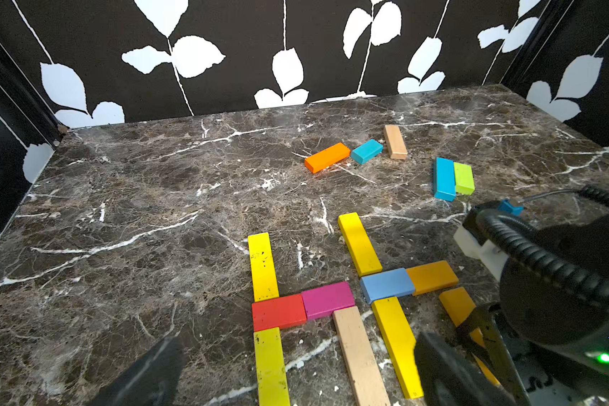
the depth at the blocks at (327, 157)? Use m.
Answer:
0.452 meters or so.
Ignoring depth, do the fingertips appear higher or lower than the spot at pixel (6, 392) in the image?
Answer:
In the image, the fingertips appear higher than the spot at pixel (6, 392).
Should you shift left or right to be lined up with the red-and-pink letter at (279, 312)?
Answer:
My answer: left.
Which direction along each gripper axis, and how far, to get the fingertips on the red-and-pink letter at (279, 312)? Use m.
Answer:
Go 0.018 meters left, 0.136 meters down and 0.133 meters forward.
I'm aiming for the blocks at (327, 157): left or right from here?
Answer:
From what I can see, right.
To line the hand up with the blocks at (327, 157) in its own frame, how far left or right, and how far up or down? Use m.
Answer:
The alignment correction needed for the blocks at (327, 157) in the end effector's frame is 0.061 meters right and 0.037 meters down.
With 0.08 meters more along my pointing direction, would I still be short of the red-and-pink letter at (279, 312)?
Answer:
Yes.
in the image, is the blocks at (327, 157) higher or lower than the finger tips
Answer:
In the image, the blocks at (327, 157) appears higher than the finger tips.
